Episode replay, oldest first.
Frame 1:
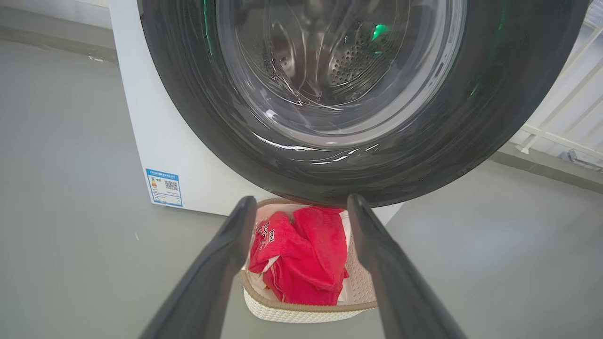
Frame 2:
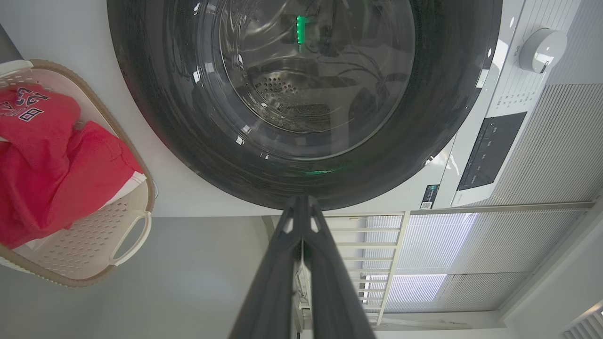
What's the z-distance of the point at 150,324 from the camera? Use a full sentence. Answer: From where the picture was taken, the point at 150,324 is about 686 millimetres away.
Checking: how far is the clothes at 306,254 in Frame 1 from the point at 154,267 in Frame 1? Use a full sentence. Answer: The direct distance between the clothes at 306,254 in Frame 1 and the point at 154,267 in Frame 1 works out to 315 millimetres.
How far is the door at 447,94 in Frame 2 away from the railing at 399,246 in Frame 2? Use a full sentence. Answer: The door at 447,94 in Frame 2 and the railing at 399,246 in Frame 2 sit about 1698 millimetres from each other.
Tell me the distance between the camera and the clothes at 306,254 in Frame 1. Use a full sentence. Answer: The camera sees the clothes at 306,254 in Frame 1 at a depth of 462 millimetres.
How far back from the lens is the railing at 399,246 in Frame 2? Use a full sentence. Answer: The camera sees the railing at 399,246 in Frame 2 at a depth of 1778 millimetres.
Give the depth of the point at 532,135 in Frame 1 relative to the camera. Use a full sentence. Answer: Seen from the camera, the point at 532,135 in Frame 1 lies at a depth of 1382 millimetres.
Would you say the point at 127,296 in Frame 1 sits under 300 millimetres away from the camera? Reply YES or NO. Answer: NO
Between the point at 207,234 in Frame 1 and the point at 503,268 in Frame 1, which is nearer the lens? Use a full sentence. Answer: Between the point at 503,268 in Frame 1 and the point at 207,234 in Frame 1, the one that comes first in depth is the point at 207,234 in Frame 1.
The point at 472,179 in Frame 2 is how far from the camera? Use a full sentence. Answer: Relative to the camera, the point at 472,179 in Frame 2 sits at a depth of 458 millimetres.
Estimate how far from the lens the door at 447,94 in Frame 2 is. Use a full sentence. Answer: In camera coordinates, the door at 447,94 in Frame 2 has a depth of 308 millimetres.
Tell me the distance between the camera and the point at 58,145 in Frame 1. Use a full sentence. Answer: The depth of the point at 58,145 in Frame 1 is 560 millimetres.
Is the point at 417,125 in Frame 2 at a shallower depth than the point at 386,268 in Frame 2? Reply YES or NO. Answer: YES
